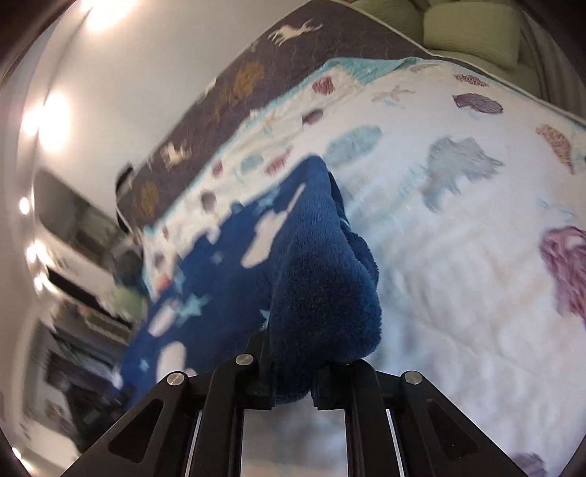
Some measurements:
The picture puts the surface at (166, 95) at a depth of 95.3 centimeters.
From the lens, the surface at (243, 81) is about 84.5 centimeters away.
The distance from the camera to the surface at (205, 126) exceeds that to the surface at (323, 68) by 31.5 centimeters.
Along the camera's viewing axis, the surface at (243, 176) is 77.7 centimeters out.
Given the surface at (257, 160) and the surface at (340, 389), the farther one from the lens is the surface at (257, 160).
